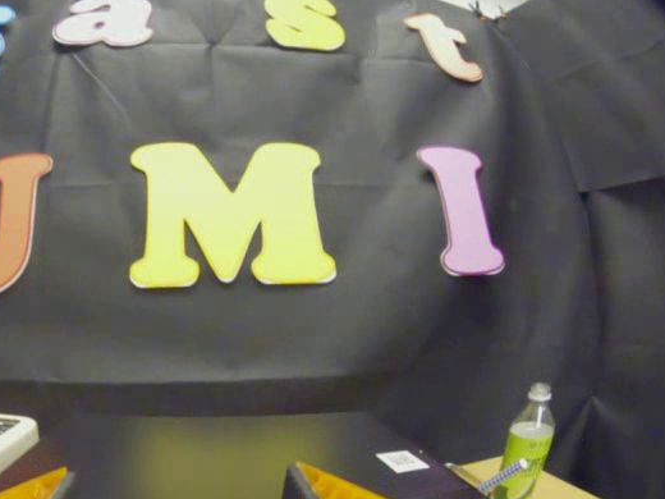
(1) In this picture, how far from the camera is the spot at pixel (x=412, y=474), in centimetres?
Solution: About 25.6 centimetres
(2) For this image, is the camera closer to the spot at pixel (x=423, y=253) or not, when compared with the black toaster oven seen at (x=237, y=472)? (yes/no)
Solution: No
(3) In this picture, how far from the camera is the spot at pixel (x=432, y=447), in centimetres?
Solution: About 69.1 centimetres
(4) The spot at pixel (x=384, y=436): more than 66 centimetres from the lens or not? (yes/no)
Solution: No
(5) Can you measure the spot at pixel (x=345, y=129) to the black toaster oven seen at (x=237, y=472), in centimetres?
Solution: About 75.3 centimetres
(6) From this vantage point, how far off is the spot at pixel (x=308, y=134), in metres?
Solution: About 0.801 metres
